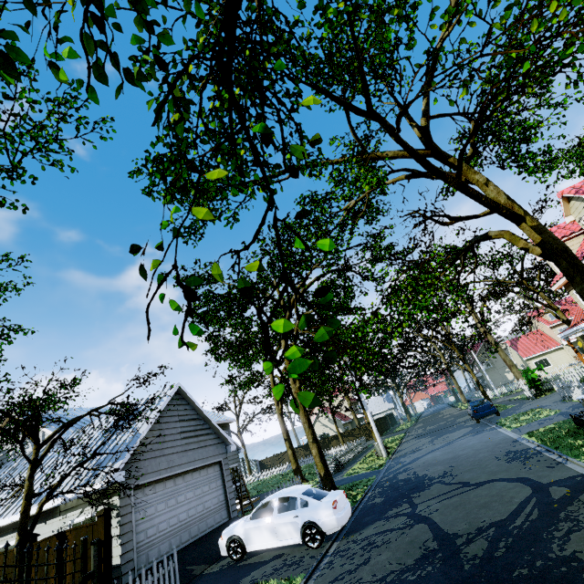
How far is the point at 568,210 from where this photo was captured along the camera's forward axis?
15.3 metres

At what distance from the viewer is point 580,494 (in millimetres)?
6363

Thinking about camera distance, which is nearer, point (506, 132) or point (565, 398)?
point (506, 132)

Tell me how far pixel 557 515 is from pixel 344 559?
187 inches

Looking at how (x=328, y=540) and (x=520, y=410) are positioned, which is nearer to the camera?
(x=328, y=540)

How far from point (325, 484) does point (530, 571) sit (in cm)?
1020

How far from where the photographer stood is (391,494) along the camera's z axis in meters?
11.4

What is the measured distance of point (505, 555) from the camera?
16.8ft

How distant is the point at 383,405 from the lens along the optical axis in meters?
67.7

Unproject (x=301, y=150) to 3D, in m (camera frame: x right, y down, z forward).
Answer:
(0.06, -0.95, 1.95)

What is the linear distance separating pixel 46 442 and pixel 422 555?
1090 cm

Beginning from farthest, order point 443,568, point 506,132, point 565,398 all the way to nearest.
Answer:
point 565,398
point 506,132
point 443,568

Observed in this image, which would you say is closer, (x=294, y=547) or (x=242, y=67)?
(x=242, y=67)

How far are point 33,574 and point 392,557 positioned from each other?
9.45 meters

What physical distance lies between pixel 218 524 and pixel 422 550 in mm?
10020

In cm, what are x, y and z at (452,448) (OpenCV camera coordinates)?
(881, 861, 1606)

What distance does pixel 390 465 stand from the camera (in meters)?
17.5

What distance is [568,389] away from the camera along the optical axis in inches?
659

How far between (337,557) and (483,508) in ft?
12.7

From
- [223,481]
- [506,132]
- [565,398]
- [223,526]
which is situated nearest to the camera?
[506,132]

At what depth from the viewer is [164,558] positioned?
27.3ft

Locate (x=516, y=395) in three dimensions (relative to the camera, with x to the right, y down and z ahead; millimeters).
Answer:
(25677, 11871, 33469)

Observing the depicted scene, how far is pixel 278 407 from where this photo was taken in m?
22.5
